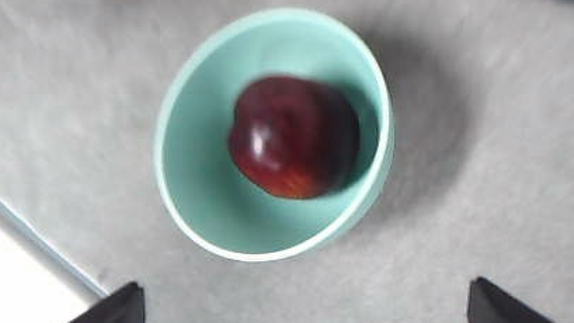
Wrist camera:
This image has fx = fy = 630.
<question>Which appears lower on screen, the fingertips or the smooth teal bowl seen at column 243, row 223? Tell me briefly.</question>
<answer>The fingertips are lower in the picture.</answer>
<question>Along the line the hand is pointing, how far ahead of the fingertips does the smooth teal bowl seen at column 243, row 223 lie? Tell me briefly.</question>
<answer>Still 17.2 cm.</answer>
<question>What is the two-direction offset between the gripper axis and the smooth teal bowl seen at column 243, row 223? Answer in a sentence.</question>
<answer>It's 3.1 cm to the left and 7.5 cm down in the gripper's frame.</answer>
